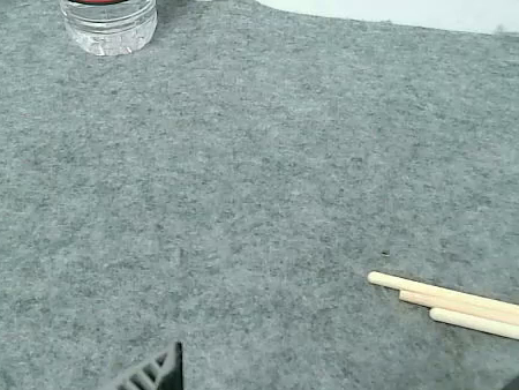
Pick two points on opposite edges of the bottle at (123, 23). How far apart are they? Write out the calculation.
Real size ≈ 5.2 cm
Endpoints: (65, 23), (156, 23)
Size in the image = 156 - 65 = 91 px
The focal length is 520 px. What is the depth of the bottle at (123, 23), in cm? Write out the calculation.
Distance = focal length * real size / size in the image = 520 * 5.2 / 91 = 29.7 cm
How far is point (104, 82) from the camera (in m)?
0.291
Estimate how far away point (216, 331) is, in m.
0.200
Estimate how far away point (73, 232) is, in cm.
22.7
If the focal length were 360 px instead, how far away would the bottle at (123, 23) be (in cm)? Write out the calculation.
Distance = focal length * real size / size in the image = 360 * 5.2 / 91 = 20.6 cm
